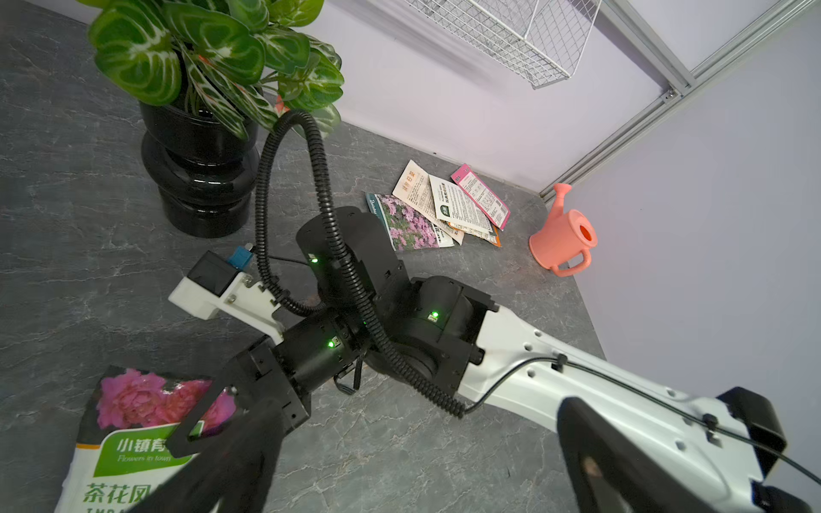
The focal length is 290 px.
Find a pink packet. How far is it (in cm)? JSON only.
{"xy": [466, 178], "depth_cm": 71.2}
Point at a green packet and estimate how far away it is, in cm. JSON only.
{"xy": [124, 462], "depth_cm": 24.5}
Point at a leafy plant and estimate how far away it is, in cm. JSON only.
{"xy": [218, 41], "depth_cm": 17.9}
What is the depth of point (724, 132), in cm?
61.3
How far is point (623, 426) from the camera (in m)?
0.176
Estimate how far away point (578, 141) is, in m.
0.776
